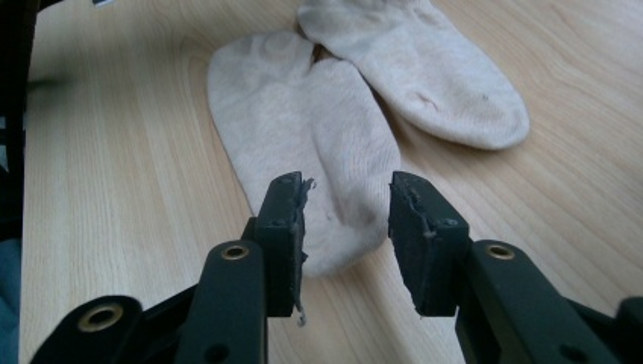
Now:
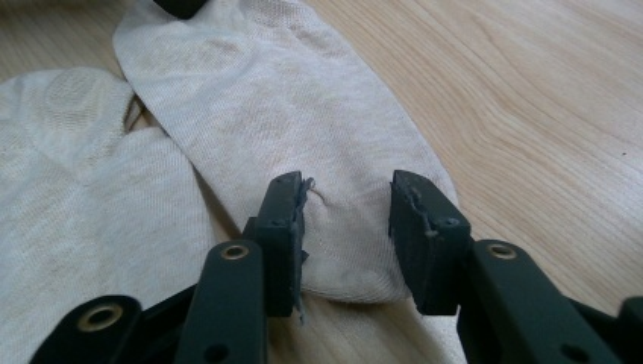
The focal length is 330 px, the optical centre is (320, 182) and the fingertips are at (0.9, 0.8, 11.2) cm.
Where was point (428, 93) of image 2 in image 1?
[510, 53]
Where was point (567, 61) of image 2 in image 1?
[626, 34]
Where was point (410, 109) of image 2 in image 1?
[496, 61]
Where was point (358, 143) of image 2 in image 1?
[459, 74]
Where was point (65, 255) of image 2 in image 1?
[285, 120]
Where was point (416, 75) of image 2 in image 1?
[502, 42]
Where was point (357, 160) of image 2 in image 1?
[458, 83]
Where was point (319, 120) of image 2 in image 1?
[433, 62]
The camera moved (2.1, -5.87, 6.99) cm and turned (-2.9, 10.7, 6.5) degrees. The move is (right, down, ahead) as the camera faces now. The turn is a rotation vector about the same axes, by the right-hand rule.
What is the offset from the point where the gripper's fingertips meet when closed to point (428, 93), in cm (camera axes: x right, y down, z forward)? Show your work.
Same point in image 1: (510, 53)
Lens distortion: small
Without the rotation = (510, 53) rotated by (2.9, -10.7, -6.5) degrees = (423, 28)
Shift in y = 28 − 93 = -65 px
Pixels from centre = 28 − 182 = -154 px
Depth = (focal length × move down − pixels from centre × move ahead) ÷ shift = (330 × (-5.87) − (-154) × 6.99) ÷ (-65) = (-1937.1 − (-1076.46)) ÷ (-65) = -860.64 ÷ (-65) = 13.2 cm
Right of the camera = (x − centre x) × depth ÷ focal length = (428 − 320) × 13.2 ÷ 330 = 4.3 cm
Down from the camera = (y − centre y) × depth ÷ focal length = (93 − 182) × 13.2 ÷ 330 = -3.6 cm
From the fingertips = (right, down, depth) − fingertips = (4.3, -3.6, 13.2) − (0.9, 0.8, 11.2) = (3.4, -4.4, 2.0) cm
Would closing now pinch that exact spot? no
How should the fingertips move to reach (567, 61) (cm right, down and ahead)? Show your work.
Same point in image 1: (626, 34)
Lens distortion: small
Without the rotation = (626, 34) rotated by (2.9, -10.7, -6.5) degrees = (517, 8)
Shift in y = 8 − 61 = -53 px
Pixels from centre = 8 − 182 = -174 px
Depth = (focal length × move down − pixels from centre × move ahead) ÷ shift = (330 × (-5.87) − (-174) × 6.99) ÷ (-53) = (-1937.1 − (-1216.26)) ÷ (-53) = -720.84 ÷ (-53) = 13.6 cm
Right of the camera ≈ 10.3 cm
Down from the camera ≈ -5.1 cm
From the fingertips = (right, down, depth) − fingertips = (10.3, -5.1, 13.6) − (0.9, 0.8, 11.2) = (9.4, -5.9, 2.4) cm
Would closing now pinch that exact spot? no
